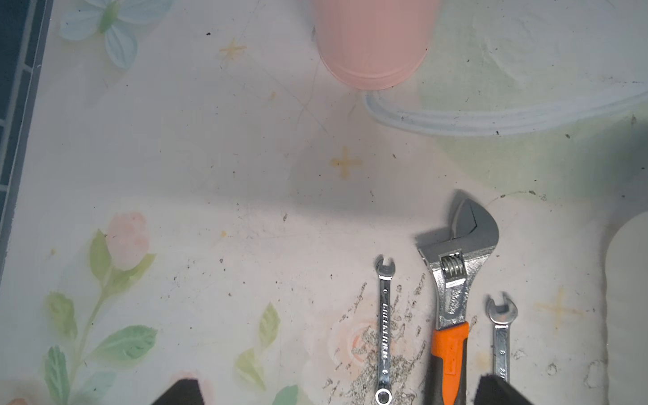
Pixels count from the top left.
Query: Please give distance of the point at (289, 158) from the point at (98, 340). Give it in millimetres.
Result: 211
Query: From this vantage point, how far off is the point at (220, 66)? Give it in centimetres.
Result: 27.1
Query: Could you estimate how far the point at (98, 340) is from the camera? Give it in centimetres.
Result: 25.5
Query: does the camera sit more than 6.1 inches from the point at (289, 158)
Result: yes
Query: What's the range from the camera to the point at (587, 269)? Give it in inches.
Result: 8.2
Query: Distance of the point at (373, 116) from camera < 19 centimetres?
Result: no
